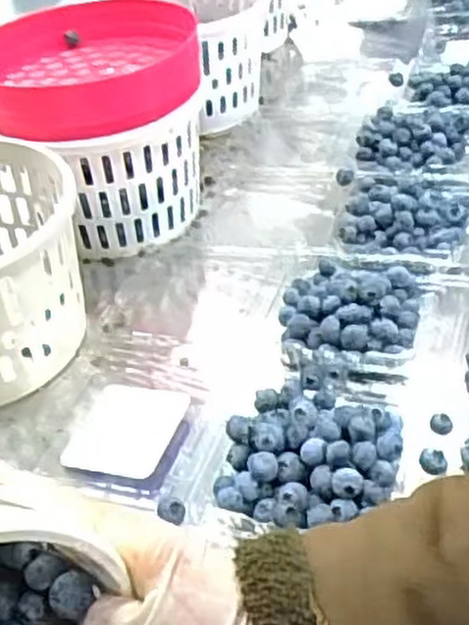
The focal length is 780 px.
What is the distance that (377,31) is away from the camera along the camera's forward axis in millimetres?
951

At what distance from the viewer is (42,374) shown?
1.779 feet

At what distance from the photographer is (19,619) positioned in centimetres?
30.8

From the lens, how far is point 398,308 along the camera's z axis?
53.0cm

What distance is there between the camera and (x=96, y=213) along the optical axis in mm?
615

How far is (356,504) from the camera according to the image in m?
0.42

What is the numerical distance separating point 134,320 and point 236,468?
0.18 m

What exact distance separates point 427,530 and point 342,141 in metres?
0.51

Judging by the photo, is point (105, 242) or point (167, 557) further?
point (105, 242)

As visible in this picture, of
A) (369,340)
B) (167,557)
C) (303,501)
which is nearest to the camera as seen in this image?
(167,557)

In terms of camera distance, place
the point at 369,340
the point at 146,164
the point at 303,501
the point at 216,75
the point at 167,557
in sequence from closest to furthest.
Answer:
the point at 167,557
the point at 303,501
the point at 369,340
the point at 146,164
the point at 216,75

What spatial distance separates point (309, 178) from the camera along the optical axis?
70.2cm

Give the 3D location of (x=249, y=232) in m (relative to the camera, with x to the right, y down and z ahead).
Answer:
(0.013, -0.070, 0.668)

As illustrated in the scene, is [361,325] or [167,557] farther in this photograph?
[361,325]

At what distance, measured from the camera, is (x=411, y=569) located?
11.08 inches

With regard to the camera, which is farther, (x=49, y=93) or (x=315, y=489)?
(x=49, y=93)

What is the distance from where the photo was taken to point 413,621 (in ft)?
0.91

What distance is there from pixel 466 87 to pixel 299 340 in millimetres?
372

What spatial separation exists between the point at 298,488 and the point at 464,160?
0.37 meters

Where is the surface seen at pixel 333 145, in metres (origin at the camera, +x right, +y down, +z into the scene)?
(0.095, -0.161, 0.740)

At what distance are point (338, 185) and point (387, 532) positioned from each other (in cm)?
42.6

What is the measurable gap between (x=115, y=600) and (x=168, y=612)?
0.075ft

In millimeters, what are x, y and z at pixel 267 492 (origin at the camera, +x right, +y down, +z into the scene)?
(19, 101, 439)
